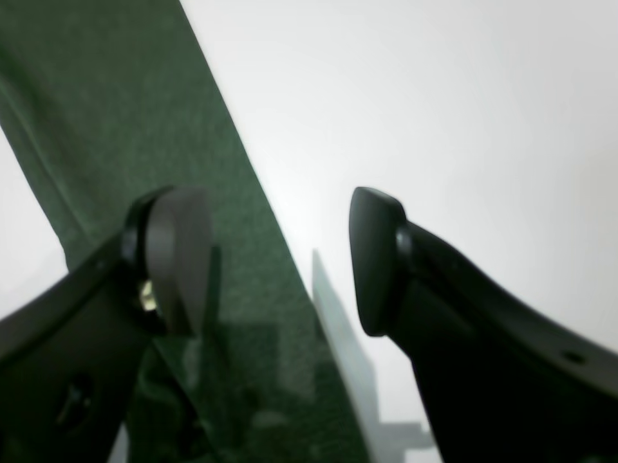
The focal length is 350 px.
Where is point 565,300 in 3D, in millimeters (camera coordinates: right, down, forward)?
(146, 39, 205)

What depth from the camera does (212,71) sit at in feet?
0.61

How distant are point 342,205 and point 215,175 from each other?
0.07m

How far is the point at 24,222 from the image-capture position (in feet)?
0.52

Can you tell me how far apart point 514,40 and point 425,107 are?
0.276 feet

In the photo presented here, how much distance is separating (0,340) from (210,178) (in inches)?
5.07

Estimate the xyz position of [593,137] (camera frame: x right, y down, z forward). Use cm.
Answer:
(18.1, -6.0, 23.0)

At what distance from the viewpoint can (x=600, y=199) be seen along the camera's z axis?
0.22 metres

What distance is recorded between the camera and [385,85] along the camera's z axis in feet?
0.68

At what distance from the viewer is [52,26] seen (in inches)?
6.73

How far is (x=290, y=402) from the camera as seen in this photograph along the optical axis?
16.6cm

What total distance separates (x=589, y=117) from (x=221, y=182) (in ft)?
0.78

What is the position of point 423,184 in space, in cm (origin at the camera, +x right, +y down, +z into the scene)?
(6.4, -2.6, 20.0)

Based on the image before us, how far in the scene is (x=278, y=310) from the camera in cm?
17.2

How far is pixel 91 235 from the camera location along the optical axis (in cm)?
15.8

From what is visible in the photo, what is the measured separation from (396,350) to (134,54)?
0.661ft

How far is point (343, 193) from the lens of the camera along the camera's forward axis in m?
0.19

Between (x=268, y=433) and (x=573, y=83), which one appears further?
(x=573, y=83)

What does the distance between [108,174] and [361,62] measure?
151 millimetres

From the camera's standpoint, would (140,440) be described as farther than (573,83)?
No
